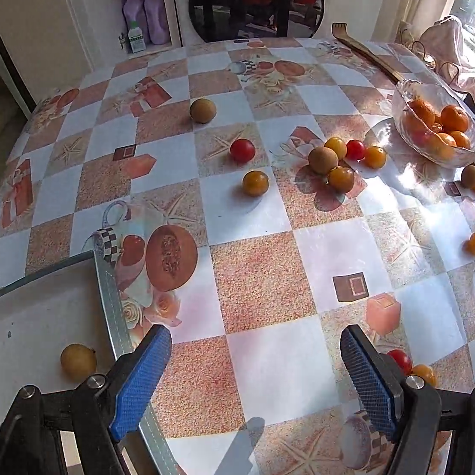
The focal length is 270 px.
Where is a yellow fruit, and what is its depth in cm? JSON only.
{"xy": [334, 143], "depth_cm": 21.5}
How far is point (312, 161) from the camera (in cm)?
21.2
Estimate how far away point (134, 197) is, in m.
0.214
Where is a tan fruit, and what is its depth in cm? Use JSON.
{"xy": [322, 160], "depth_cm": 20.6}
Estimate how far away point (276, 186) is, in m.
0.218
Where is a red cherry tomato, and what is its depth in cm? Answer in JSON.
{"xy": [242, 150], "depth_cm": 21.5}
